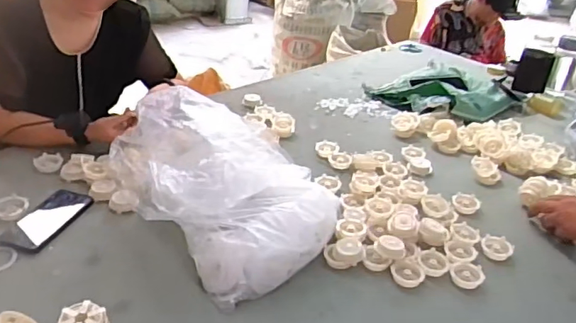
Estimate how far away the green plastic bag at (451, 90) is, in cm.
145.2
